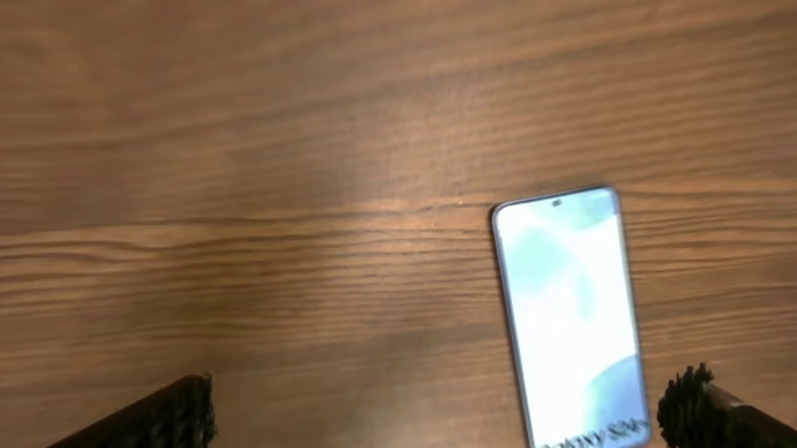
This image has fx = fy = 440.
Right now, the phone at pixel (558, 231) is 6.9 in from the gripper tips.
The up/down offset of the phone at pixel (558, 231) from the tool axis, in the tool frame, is 1.2 in down.
